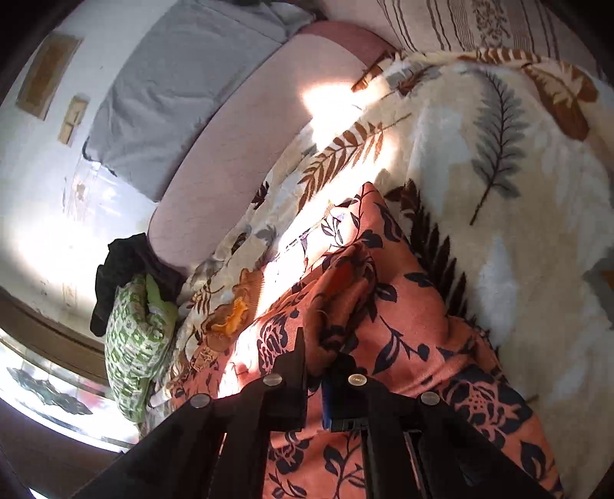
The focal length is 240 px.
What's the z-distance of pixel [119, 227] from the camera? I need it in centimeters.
64.1cm
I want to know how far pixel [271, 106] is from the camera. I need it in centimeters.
35.6cm
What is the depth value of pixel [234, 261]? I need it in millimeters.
406mm
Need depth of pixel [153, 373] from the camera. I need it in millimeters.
502mm
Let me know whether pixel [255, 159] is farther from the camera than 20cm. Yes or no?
yes
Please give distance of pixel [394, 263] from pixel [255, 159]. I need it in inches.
14.0in
